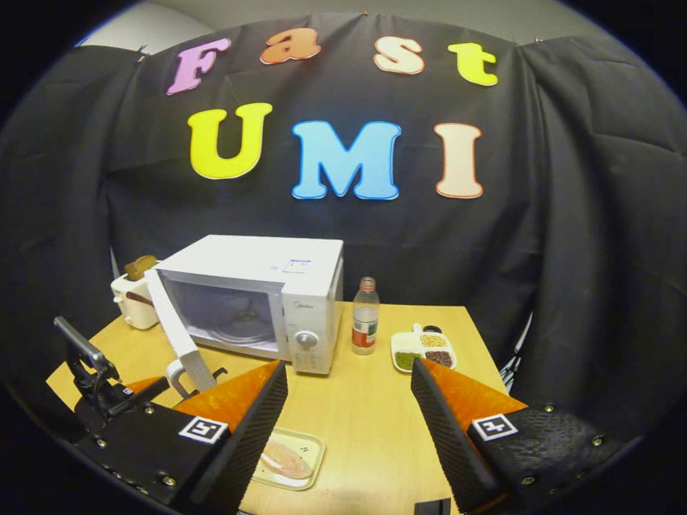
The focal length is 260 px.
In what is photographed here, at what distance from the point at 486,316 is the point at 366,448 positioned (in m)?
0.717

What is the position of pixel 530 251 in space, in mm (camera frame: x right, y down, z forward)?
(639, -23, 708)

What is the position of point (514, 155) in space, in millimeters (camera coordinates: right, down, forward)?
(590, -404, 672)

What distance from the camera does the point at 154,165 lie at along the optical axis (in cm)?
74.6

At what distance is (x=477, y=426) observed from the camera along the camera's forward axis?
6.2 cm

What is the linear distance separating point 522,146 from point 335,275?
81.7 centimetres

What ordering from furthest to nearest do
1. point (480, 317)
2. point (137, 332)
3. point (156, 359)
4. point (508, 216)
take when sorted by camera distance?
point (480, 317)
point (508, 216)
point (137, 332)
point (156, 359)

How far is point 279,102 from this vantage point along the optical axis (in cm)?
70.3

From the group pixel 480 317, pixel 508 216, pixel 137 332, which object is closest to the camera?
pixel 137 332

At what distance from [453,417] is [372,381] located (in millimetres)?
467

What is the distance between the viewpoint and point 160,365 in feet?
1.510

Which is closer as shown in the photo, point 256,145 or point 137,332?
point 137,332

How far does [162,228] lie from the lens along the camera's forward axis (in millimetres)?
836

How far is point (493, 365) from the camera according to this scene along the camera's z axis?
0.491 meters

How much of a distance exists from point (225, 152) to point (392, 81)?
64.1cm

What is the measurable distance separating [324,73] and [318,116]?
0.203 meters

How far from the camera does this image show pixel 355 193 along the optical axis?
797 millimetres

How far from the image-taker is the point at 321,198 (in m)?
0.809

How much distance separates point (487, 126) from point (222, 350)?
1105 mm

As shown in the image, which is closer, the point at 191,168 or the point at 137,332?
the point at 137,332

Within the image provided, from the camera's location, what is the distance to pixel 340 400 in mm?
433

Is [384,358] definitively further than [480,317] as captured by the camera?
No

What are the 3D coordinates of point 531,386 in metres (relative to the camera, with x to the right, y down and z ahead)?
(0.628, 0.492, 0.575)
